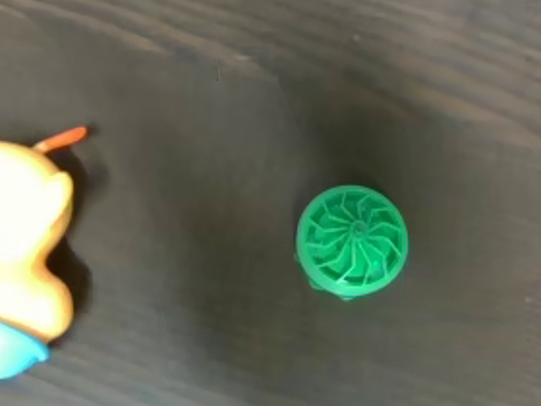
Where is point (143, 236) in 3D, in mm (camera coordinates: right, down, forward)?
(-61, 17, 307)

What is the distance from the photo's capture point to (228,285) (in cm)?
30.2

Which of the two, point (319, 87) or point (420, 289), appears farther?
point (319, 87)

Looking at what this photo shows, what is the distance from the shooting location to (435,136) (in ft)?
1.096

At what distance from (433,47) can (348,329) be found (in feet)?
0.540

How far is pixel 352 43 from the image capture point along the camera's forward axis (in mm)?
349

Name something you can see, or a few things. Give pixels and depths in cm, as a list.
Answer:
- green round toy [348, 240]: 28.3 cm
- yellow duck toy [4, 256]: 26.5 cm

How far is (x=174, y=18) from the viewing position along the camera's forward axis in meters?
0.347

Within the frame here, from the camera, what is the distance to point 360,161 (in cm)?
32.7

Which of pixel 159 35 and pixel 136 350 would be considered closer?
pixel 136 350

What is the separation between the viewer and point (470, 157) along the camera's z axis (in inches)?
13.06

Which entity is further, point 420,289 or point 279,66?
point 279,66

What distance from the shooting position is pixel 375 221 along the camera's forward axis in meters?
0.287

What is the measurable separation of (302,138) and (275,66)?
43 mm

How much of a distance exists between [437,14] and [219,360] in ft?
0.739

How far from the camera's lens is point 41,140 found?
1.049 feet

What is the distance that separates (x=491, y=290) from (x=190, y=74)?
0.191 meters

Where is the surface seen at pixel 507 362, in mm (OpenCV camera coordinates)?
(115, 78, 298)
